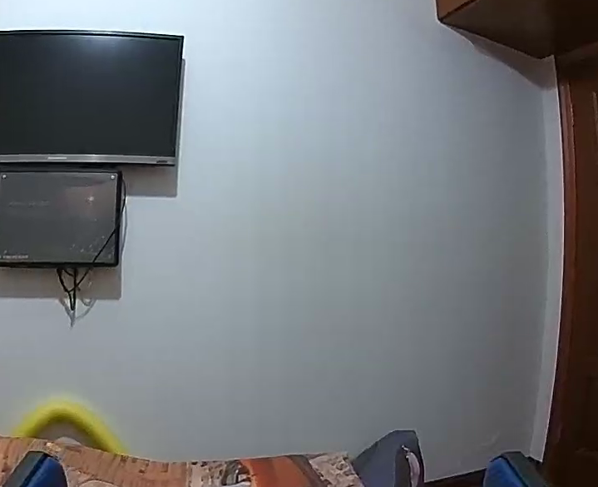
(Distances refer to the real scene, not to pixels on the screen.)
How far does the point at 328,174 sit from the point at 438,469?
4.223 feet

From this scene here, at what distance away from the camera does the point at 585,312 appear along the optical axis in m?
1.980

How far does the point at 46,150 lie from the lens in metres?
1.368

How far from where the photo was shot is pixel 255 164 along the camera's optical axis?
5.532ft

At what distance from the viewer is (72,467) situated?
0.732 meters

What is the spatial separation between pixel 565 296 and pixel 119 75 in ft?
6.590

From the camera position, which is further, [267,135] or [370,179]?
[370,179]

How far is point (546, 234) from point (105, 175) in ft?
6.222

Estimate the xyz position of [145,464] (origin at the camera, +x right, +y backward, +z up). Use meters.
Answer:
(-0.328, -0.981, -0.465)

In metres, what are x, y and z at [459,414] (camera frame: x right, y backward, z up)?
(0.682, -1.988, -0.697)

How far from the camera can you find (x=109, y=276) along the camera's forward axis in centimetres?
149.5

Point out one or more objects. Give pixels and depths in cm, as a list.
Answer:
- TV (67,108): 139.3 cm

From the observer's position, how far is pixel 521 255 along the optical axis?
213.5 centimetres

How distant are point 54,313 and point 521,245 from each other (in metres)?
1.884

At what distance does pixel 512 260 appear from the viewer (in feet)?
6.935

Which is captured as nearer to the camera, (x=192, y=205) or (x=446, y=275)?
(x=192, y=205)

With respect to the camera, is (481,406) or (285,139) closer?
(285,139)

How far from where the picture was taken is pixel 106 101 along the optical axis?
1.440m
